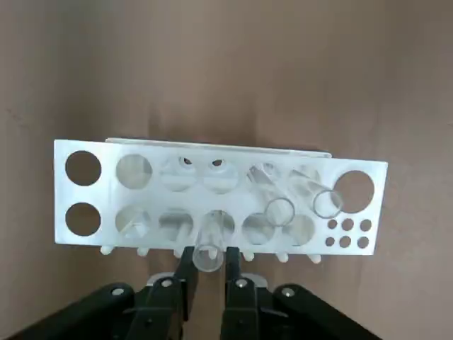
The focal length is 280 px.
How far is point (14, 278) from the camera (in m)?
0.277
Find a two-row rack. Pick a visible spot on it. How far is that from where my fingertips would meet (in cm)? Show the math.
Where the fingertips would meet: at (213, 263), depth ≈ 15.6 cm
Two-row rack: at (212, 195), depth ≈ 18.0 cm
Forward = object depth - fingertip depth = 18.0 - 15.6 = 2.4 cm
Right of the fingertips ≈ -0.2 cm
Down from the fingertips ≈ -3.6 cm
Straight-line distance = sqrt(forward^2 + right^2 + down^2) = sqrt(2.4^2 + (-0.2)^2 + (-3.6)^2) = 4.3 cm
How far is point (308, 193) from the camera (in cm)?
17.7
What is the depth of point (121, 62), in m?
0.255
